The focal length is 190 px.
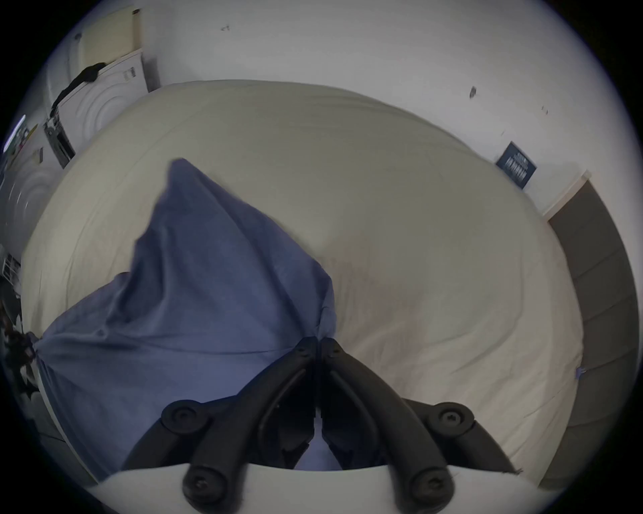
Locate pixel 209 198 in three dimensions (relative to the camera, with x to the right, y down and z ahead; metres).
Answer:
(-0.106, -0.056, 0.155)

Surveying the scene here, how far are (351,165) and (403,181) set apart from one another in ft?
0.244

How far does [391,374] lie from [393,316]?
0.051 meters

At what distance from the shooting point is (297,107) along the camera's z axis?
0.298m

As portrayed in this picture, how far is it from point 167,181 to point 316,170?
0.183 meters

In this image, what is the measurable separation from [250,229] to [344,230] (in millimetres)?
86

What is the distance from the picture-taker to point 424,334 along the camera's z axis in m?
0.147

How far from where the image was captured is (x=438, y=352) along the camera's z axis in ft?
0.462

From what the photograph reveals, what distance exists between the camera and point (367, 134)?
0.908ft

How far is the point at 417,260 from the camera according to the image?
0.178 metres

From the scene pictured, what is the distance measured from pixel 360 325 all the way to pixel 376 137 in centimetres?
30.1

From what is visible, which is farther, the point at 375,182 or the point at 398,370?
the point at 375,182

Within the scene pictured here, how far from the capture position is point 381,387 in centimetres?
5.9

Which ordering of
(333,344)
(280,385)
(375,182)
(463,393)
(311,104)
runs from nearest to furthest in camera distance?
(280,385) → (333,344) → (463,393) → (375,182) → (311,104)

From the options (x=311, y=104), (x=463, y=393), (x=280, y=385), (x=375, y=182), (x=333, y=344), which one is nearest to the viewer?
(x=280, y=385)

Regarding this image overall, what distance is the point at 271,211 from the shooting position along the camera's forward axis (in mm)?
176

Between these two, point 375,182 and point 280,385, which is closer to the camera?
point 280,385

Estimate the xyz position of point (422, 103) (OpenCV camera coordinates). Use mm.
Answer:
(342, -519, 443)

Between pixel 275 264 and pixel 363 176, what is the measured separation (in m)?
0.158

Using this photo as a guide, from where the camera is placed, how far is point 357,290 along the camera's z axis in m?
0.156

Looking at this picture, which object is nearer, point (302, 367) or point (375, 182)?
point (302, 367)

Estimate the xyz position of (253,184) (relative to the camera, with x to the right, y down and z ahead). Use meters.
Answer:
(-0.074, -0.079, 0.188)

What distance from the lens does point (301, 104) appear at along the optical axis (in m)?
0.308
